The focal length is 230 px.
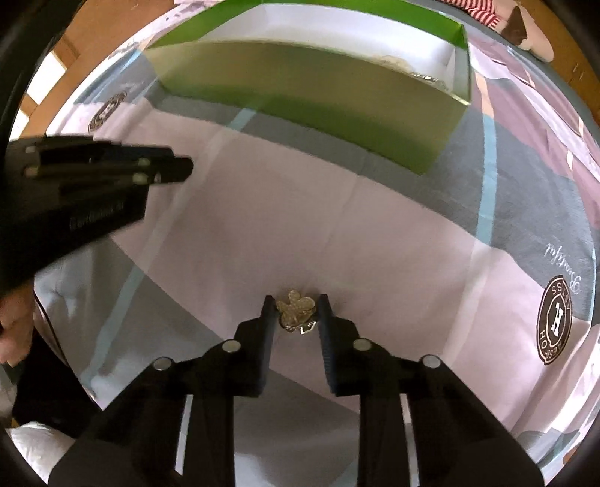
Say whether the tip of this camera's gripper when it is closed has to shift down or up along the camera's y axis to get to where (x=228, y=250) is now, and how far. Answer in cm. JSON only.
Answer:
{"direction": "up", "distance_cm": 3.3}

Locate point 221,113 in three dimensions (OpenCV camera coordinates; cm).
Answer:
(-6.6, -11.4, 17.1)

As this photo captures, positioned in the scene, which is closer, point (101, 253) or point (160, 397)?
point (160, 397)

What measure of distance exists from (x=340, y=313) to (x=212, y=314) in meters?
0.07

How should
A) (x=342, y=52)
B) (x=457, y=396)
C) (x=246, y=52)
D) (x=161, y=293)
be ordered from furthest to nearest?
(x=161, y=293), (x=246, y=52), (x=342, y=52), (x=457, y=396)

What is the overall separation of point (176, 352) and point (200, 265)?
0.198 feet

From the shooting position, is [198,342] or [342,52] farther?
[198,342]

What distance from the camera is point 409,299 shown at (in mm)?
119

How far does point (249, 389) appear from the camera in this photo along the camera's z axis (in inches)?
2.43

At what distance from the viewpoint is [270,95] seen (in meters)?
0.14

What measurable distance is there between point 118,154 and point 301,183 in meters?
0.12

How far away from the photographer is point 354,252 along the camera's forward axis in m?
0.13

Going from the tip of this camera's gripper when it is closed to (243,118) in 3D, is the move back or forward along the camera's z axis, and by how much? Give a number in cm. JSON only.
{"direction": "forward", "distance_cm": 3.7}

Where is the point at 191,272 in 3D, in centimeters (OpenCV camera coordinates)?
(-6.7, 1.8, 13.6)

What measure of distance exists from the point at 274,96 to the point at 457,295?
0.596 feet

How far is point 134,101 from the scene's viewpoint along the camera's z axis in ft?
0.67

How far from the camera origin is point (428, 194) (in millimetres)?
134

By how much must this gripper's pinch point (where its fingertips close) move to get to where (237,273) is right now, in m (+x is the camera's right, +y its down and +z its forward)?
(-0.036, -0.019, 0.004)

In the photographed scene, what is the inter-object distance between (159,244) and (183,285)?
3.7 cm

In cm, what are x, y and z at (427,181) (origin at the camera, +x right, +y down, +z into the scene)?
(9.0, -4.3, 13.7)

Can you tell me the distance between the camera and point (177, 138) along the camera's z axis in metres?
0.17

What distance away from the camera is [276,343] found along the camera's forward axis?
12.0cm

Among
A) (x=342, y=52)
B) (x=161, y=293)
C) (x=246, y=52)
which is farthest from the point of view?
(x=161, y=293)

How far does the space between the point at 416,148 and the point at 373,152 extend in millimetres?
33

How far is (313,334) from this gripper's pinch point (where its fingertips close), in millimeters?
18

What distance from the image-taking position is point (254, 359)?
72 millimetres

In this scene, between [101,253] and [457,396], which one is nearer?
[457,396]
